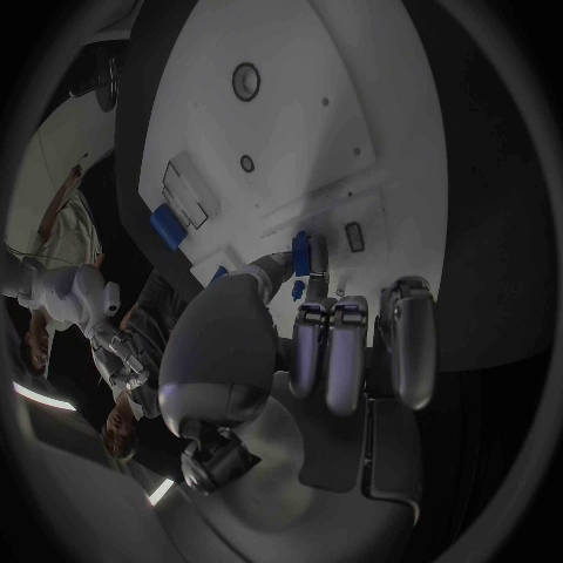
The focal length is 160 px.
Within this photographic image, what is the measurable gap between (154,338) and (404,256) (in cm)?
109.4

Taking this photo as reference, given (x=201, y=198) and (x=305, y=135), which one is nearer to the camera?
(x=305, y=135)

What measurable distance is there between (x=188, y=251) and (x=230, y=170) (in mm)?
203

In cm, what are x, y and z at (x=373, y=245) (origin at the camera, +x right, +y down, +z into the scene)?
(7.2, -2.4, 11.7)

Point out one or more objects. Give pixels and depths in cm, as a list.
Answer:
- blue cylinder (167,226): 20.3 cm
- board (387,130): 6.9 cm

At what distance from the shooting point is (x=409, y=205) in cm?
9.1

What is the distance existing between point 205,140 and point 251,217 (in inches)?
3.12

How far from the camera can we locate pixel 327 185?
111 mm

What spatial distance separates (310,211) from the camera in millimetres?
131

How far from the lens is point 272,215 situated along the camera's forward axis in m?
0.151

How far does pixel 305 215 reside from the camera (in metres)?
0.133

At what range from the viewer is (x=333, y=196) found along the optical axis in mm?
115

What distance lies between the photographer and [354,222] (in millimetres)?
112

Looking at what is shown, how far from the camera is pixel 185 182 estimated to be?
13.8cm

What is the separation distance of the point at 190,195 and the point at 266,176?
9.6 cm

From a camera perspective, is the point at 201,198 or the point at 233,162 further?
the point at 201,198

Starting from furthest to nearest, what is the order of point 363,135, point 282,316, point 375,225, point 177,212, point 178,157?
point 282,316 → point 177,212 → point 178,157 → point 375,225 → point 363,135

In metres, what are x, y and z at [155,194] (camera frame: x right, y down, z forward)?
(-0.213, -0.118, 0.199)
